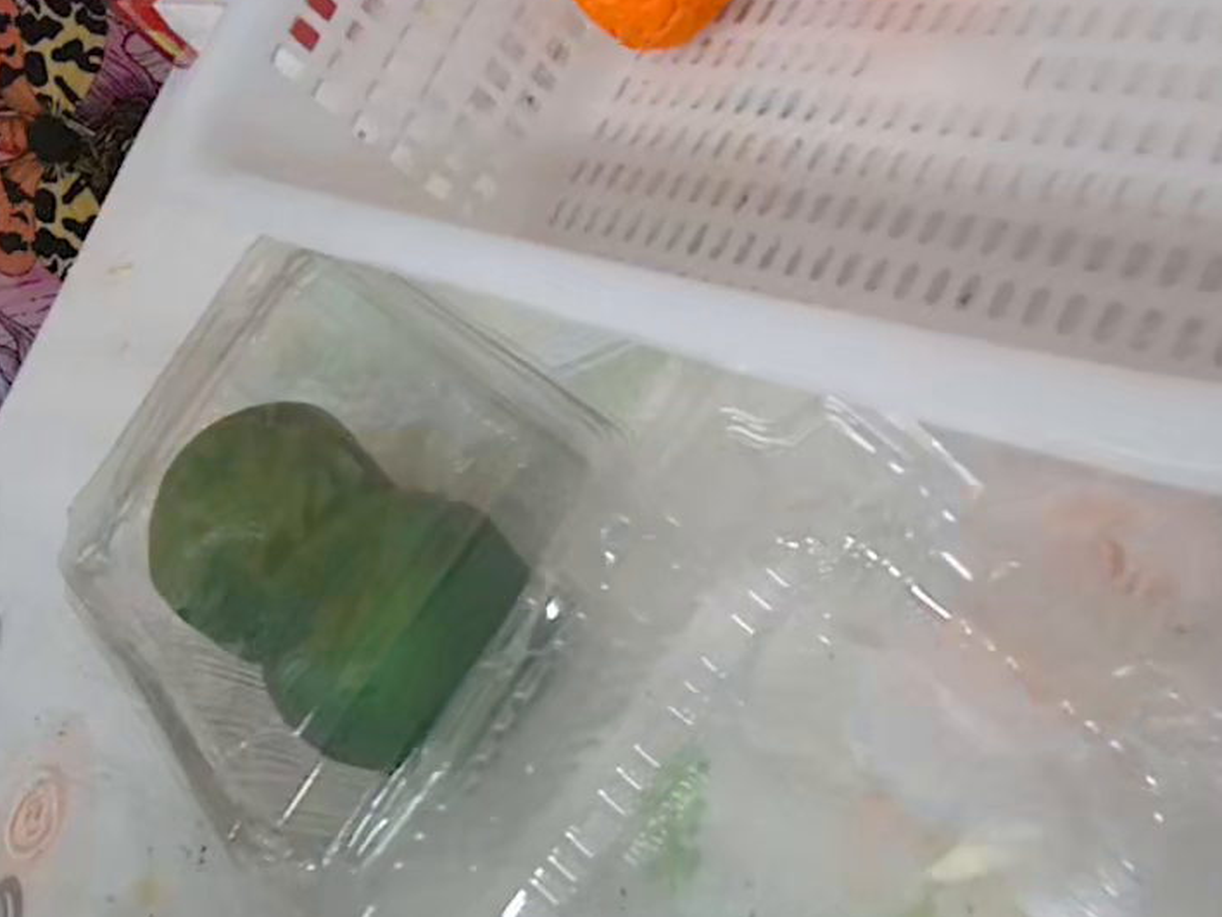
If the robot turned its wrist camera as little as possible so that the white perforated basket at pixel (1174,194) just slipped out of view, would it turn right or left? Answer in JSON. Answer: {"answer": "left"}
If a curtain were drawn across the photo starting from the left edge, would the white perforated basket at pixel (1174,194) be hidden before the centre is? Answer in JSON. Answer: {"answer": "no"}
